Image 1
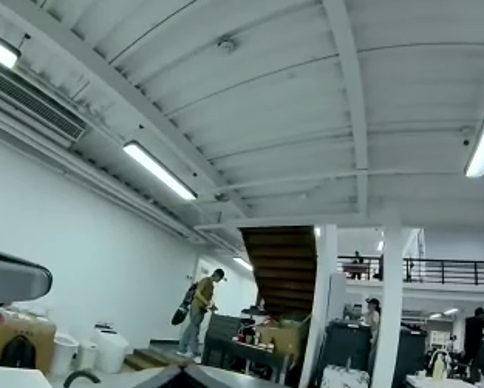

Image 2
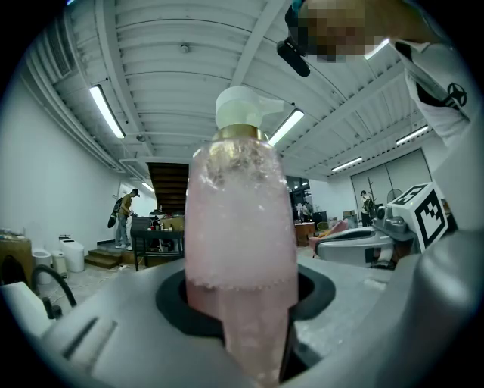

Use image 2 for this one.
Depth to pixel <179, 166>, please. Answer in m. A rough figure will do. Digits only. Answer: 3.1
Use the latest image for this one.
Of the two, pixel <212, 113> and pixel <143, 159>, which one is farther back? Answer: pixel <143, 159>
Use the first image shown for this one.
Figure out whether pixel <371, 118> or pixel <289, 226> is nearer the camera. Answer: pixel <371, 118>
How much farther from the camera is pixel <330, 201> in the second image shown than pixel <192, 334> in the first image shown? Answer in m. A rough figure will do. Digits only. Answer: 1.6
